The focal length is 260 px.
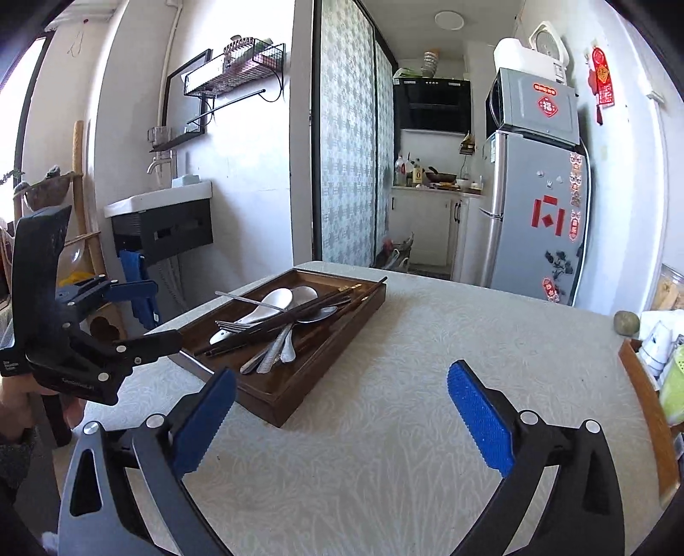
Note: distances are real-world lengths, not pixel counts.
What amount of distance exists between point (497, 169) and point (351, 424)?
0.88m

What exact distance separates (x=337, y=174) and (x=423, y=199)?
3.681 feet

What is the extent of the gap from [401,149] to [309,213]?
193.8cm

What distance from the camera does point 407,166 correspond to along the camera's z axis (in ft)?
6.75

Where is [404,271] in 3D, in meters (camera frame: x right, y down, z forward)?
(0.449, -0.118, 1.837)

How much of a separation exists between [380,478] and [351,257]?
1.39m

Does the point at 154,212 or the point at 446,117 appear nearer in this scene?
the point at 154,212

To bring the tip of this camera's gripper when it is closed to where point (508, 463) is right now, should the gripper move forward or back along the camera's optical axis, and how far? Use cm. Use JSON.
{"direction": "back", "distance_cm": 7.6}

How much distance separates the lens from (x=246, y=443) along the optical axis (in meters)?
0.17

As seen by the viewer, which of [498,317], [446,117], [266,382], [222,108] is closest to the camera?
[266,382]

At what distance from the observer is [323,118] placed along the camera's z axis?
0.94 m

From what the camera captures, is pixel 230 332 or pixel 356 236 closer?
pixel 230 332

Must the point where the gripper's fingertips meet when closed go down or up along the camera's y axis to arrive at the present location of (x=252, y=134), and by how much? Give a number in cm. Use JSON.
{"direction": "up", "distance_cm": 55.4}

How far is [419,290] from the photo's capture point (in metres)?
0.45

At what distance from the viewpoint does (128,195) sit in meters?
0.83

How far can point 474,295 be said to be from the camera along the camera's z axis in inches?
16.81

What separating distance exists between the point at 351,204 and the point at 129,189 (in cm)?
115.1

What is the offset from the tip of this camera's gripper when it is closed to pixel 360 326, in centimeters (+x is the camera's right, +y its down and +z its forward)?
(2.2, 1.1, 19.7)

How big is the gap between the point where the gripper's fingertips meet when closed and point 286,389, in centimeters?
9.1

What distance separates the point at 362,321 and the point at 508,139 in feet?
2.69

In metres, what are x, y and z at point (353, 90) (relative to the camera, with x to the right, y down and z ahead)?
(0.067, -1.100, 1.156)

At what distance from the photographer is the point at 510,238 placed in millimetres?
763

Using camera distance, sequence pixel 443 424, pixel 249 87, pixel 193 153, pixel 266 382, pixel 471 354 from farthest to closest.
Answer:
pixel 193 153, pixel 249 87, pixel 471 354, pixel 266 382, pixel 443 424

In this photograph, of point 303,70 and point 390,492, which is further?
point 303,70

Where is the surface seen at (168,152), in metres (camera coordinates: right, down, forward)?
(-0.755, -0.591, 0.848)

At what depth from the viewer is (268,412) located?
185 millimetres

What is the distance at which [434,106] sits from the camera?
6.306 feet
